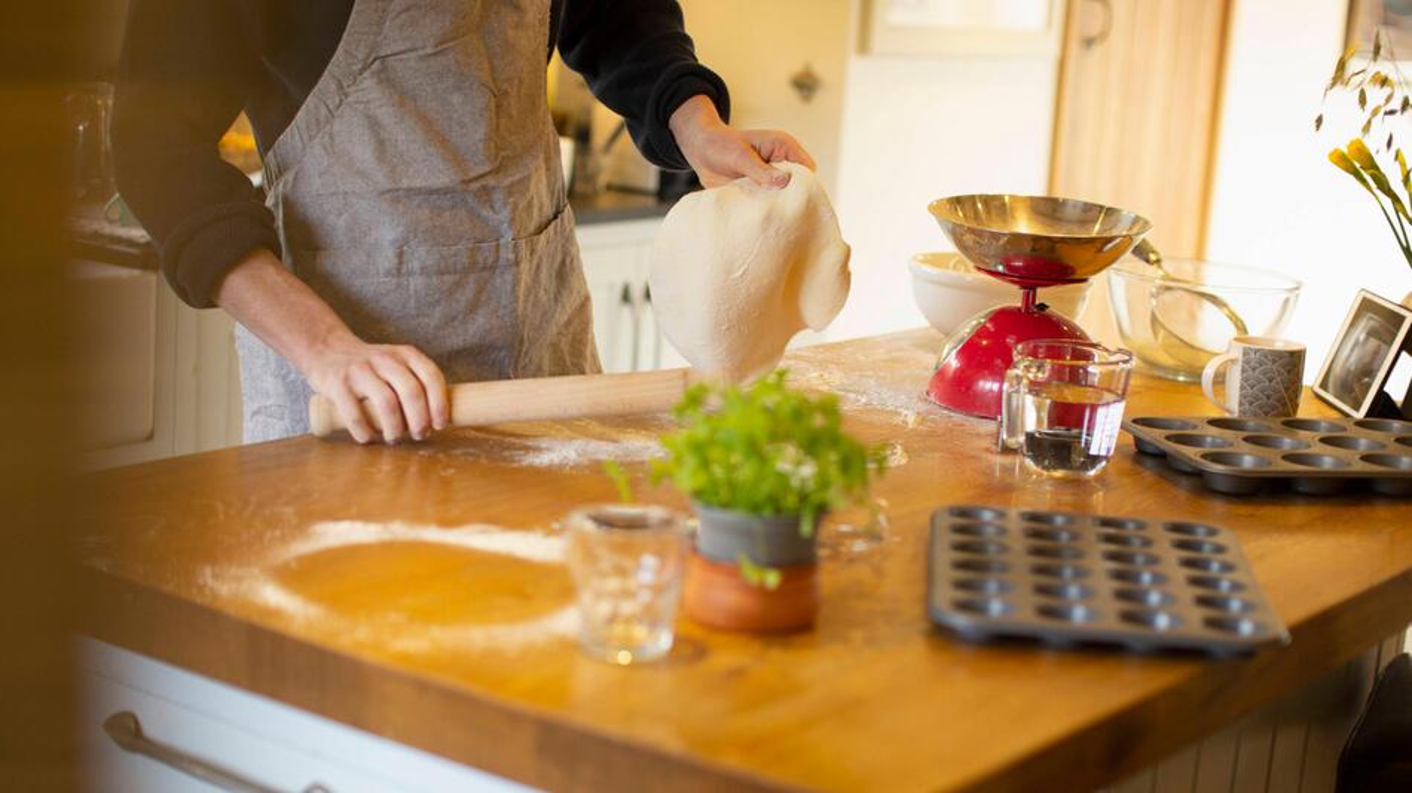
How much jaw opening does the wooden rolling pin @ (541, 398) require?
4 cm

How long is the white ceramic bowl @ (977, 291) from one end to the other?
23 cm

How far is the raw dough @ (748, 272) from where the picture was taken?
249 cm

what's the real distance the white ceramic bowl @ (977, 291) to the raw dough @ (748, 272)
51 cm

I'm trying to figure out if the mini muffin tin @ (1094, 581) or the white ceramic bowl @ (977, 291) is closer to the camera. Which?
the mini muffin tin

